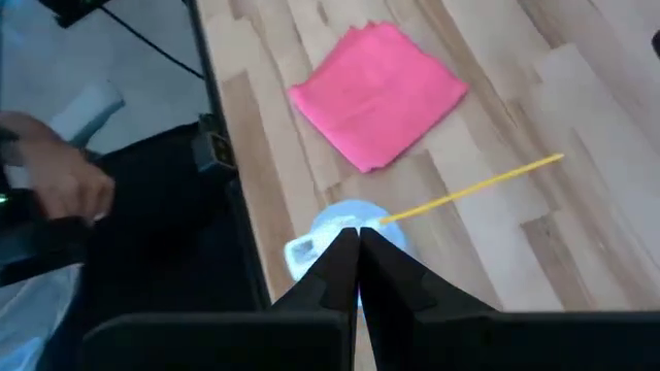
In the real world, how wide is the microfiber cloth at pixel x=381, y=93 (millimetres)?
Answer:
Maybe 152 millimetres.
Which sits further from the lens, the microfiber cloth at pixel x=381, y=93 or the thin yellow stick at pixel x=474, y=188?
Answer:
The more distant is the microfiber cloth.
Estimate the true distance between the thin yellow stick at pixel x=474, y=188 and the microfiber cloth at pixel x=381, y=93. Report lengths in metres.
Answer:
0.152 metres
